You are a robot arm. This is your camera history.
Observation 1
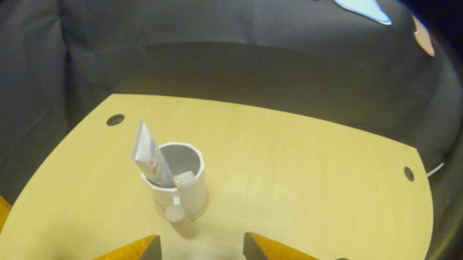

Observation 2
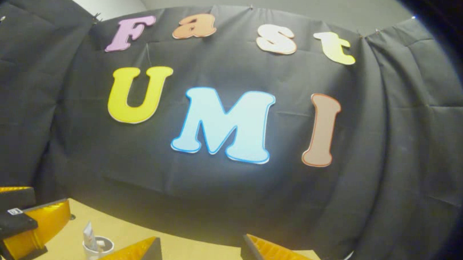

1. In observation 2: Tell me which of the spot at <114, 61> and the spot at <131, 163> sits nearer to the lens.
the spot at <131, 163>
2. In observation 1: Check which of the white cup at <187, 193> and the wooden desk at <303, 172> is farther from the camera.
the wooden desk
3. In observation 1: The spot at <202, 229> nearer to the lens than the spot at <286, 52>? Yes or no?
yes
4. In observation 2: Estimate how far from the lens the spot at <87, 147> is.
65.9 cm
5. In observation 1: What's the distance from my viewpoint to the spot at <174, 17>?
39.6 cm
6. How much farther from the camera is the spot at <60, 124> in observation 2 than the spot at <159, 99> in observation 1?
13.1 cm
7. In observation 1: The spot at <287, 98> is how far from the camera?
48.2 cm
